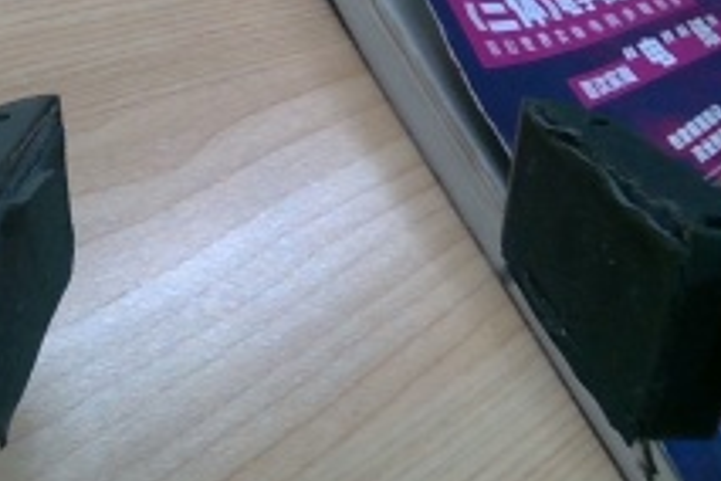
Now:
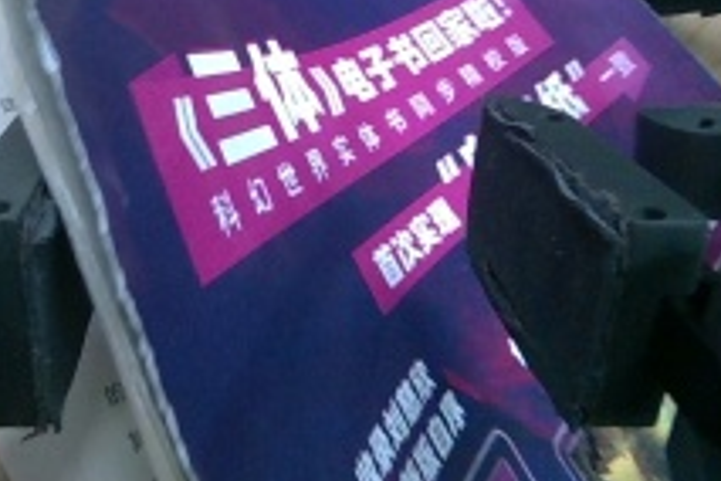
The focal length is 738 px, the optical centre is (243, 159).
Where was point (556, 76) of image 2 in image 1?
[700, 19]
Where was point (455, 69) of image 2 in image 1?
[635, 4]
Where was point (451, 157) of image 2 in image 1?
[633, 48]
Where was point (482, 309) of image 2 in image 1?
[663, 120]
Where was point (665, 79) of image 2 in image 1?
out of view
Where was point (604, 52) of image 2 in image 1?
out of view
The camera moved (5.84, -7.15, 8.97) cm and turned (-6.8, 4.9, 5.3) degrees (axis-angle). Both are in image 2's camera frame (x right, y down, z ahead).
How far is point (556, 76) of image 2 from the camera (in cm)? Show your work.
Match in image 1: (700, 19)
Lens distortion: small
Corrected for the turn = (700, 19) rotated by (6.8, -4.9, -5.3) degrees = (612, -104)
Disparity in y = -104 - 76 = -180 px
Pixels from centre = -104 - 159 = -263 px
Depth = (focal length * move down - pixels from centre * move ahead) / disparity = (738 * (-7.15) - (-263) * 8.97) / (-180) = (-5276.7 - (-2359.11)) / (-180) = -2917.59 / (-180) = 16.2 cm
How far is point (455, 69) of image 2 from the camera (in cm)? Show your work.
Match in image 1: (635, 4)
Lens distortion: small
Corrected for the turn = (635, 4) rotated by (6.8, -4.9, -5.3) degrees = (550, -115)
Disparity in y = -115 - 69 = -184 px
Pixels from centre = -115 - 159 = -274 px
Depth = (focal length * move down - pixels from centre * move ahead) / disparity = (738 * (-7.15) - (-274) * 8.97) / (-184) = (-5276.7 - (-2457.78)) / (-184) = -2818.92 / (-184) = 15.3 cm
